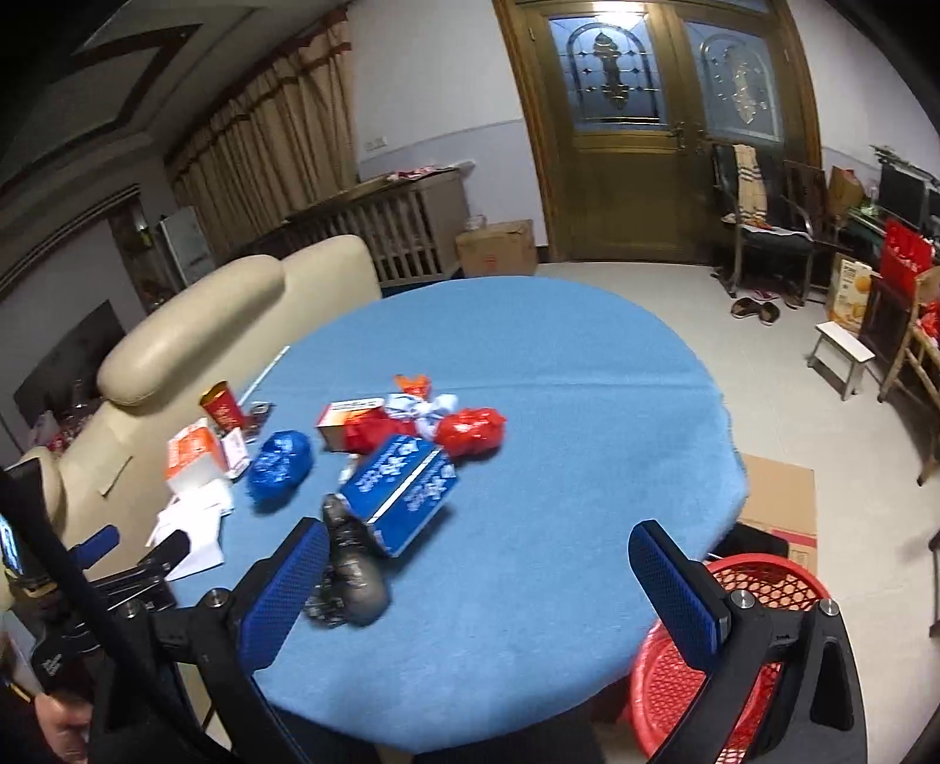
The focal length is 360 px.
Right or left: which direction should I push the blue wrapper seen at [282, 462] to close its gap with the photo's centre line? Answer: Right
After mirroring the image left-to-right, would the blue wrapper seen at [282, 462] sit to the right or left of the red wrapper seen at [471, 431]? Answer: Right
